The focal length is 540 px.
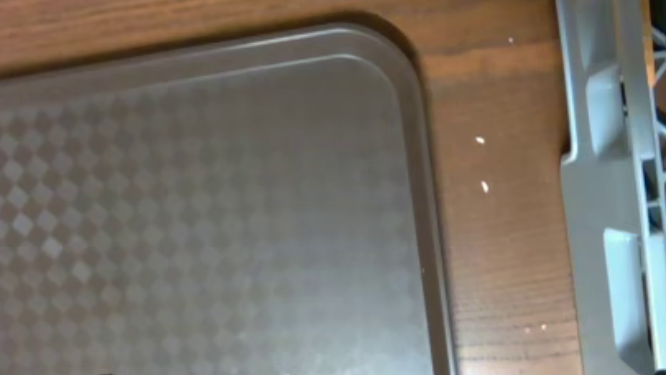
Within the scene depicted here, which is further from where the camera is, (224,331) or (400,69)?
(224,331)

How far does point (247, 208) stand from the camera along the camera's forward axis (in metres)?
0.334

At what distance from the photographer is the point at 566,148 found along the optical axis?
0.301m

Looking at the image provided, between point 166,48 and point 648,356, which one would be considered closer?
point 648,356

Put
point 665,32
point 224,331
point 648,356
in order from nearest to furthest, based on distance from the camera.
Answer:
point 648,356 < point 665,32 < point 224,331

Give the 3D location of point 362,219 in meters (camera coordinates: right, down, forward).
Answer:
(0.018, 0.020, 0.321)

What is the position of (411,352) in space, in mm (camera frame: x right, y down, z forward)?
(48, 100, 315)

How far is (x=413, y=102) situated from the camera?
1.029ft

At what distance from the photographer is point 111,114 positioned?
13.76 inches

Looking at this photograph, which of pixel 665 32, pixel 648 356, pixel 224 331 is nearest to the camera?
pixel 648 356

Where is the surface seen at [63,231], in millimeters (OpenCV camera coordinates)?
(-174, 29, 357)

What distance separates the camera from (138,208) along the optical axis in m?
0.348

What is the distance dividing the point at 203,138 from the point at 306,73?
0.249 ft

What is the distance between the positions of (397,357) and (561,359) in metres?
0.098

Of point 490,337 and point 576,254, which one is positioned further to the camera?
point 490,337

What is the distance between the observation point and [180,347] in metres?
0.344

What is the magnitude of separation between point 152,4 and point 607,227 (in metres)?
0.292

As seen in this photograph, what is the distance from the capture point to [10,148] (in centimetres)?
36.3

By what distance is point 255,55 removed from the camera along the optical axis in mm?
331

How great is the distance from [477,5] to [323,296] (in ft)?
0.638

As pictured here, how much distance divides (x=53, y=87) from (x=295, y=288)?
7.85 inches

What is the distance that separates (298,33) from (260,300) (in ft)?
0.535

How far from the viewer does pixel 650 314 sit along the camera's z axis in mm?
199
